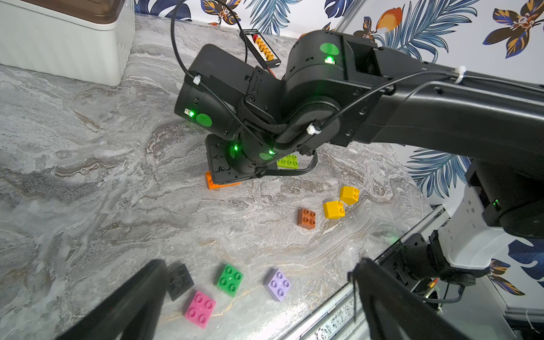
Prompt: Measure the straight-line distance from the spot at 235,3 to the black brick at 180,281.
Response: roughly 68.3 cm

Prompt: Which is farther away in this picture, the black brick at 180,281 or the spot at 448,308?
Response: The spot at 448,308, by depth.

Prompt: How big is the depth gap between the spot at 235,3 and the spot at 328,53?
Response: Something like 41.6 cm.

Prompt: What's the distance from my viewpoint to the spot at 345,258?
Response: It's roughly 45.2 cm from the lens.

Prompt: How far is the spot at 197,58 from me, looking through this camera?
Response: I'd say 17.9 cm.

